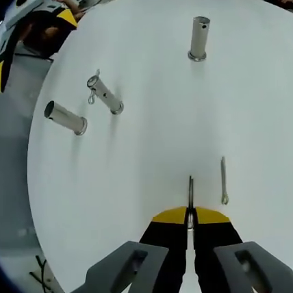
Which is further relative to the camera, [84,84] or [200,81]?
[84,84]

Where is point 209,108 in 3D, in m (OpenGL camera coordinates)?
(0.072, 0.045, -0.152)

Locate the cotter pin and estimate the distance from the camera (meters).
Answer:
(191, 194), 0.140 meters

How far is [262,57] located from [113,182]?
28.8 centimetres

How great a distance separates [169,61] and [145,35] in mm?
88

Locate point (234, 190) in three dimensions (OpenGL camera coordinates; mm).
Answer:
(92, -48, -130)

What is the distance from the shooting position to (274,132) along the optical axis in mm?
126

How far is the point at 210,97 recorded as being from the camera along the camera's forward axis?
0.154 metres

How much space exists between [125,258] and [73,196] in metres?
0.158

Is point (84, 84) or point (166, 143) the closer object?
point (166, 143)

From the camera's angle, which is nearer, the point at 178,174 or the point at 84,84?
the point at 178,174

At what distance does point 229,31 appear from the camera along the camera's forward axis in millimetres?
167

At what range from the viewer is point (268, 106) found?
133 millimetres

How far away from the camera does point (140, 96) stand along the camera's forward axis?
17.6 cm

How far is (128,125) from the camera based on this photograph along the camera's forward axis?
6.82 inches

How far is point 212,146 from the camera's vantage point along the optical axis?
5.69 inches

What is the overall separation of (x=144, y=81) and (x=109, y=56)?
9.7 centimetres

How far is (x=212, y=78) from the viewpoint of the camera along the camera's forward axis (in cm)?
15.8
